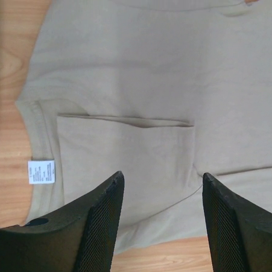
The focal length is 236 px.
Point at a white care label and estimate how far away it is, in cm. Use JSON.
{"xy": [41, 172], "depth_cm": 29.9}
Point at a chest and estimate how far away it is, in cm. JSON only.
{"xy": [124, 151], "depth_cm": 31.9}
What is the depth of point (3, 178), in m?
0.297
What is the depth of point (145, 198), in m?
0.343
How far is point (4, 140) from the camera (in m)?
0.286
